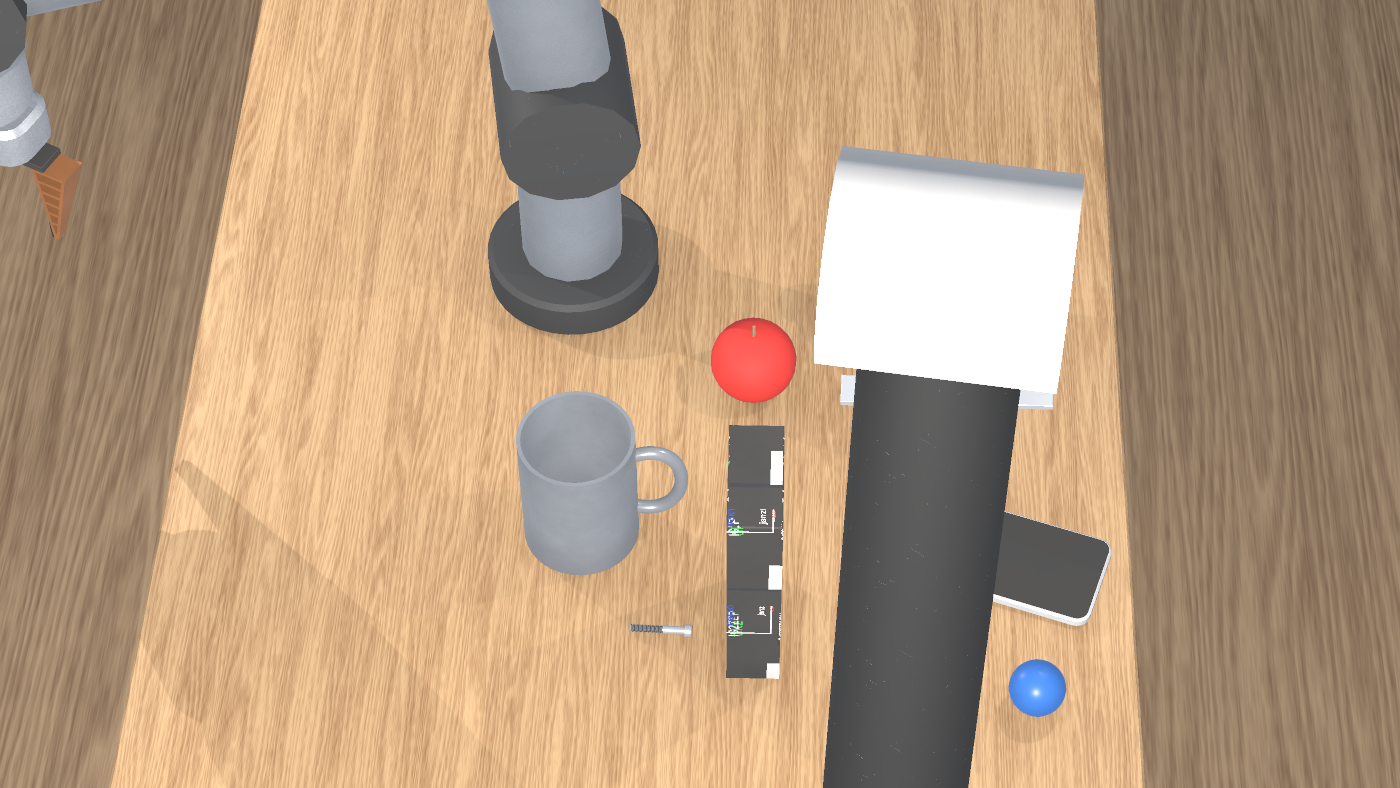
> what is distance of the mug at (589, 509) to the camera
2.00m
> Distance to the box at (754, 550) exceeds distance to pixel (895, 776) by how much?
0.43m
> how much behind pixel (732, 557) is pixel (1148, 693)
0.85m
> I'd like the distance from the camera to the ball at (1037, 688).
1.96m
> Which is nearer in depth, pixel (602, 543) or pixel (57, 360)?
pixel (602, 543)
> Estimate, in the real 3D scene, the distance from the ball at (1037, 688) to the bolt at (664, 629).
0.27m
